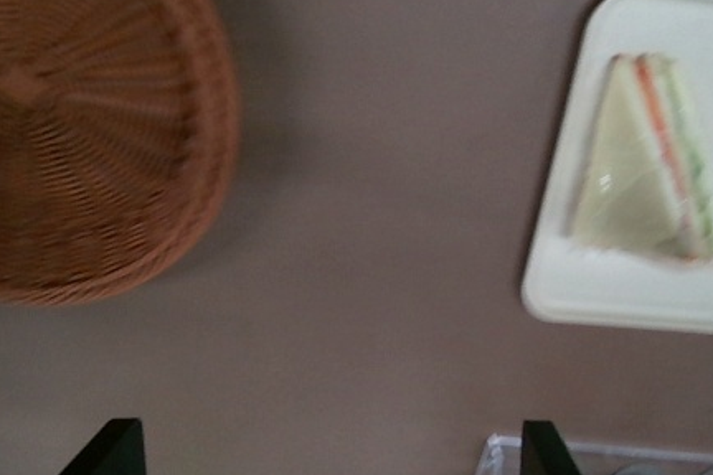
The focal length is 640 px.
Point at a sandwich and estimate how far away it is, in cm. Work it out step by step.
Pixel: (647, 159)
Endpoints: (645, 254), (676, 69)
Apparent span = sqrt((676 - 645)^2 + (254 - 69)^2) = 188 px
Actual span: about 13.6 cm
Depth = focal length * actual span / apparent span = 640 * 13.6 / 188 = 46.3 cm
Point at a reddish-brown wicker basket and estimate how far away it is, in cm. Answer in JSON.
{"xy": [18, 86], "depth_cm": 42.7}
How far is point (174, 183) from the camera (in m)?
0.449
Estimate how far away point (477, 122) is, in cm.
46.5
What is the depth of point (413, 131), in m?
0.466
